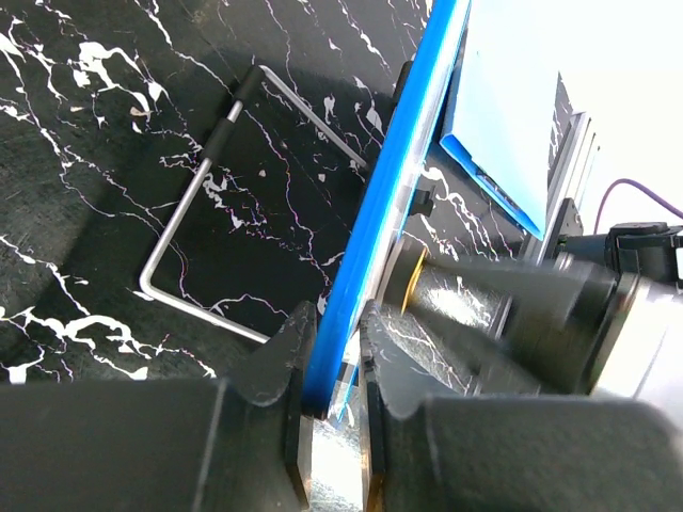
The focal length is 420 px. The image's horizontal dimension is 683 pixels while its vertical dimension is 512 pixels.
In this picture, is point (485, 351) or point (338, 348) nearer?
point (338, 348)

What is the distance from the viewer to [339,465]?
0.29m

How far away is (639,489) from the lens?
30 millimetres

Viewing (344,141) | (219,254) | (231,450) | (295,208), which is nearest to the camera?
(231,450)

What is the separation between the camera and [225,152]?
244mm

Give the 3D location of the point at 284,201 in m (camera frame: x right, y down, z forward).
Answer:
(-0.038, -0.038, 0.271)

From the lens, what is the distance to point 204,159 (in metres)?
0.23

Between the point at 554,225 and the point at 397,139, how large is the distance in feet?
1.76

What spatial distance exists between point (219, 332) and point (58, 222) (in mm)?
96

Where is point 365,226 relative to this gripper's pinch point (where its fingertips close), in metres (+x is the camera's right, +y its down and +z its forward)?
(0.008, -0.029, -0.028)

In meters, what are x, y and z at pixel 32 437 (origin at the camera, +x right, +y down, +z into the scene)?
(-0.024, 0.014, 0.031)

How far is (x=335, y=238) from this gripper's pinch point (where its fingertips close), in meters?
0.15

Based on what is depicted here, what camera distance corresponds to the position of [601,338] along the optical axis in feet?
0.49

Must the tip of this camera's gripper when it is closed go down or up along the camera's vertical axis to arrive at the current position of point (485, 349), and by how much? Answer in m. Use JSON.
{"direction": "down", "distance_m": 0.024}

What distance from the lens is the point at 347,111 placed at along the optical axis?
1.032 feet

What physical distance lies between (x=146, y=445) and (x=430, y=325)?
0.20 m

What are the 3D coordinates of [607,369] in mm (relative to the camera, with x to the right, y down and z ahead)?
(96, 40, 149)

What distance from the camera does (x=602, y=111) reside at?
2.324ft

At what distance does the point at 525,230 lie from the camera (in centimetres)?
52.0

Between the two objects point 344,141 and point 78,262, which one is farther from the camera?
point 344,141

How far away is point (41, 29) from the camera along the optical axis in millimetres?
185

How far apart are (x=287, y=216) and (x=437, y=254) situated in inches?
6.58

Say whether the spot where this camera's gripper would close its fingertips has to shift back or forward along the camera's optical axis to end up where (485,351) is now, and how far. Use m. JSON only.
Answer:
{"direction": "forward", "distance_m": 0.047}

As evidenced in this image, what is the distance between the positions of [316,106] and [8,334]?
0.728ft

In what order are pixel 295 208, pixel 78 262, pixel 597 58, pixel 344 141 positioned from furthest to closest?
pixel 597 58 → pixel 344 141 → pixel 295 208 → pixel 78 262

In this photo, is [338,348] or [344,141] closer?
[338,348]

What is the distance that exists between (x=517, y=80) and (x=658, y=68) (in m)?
0.30
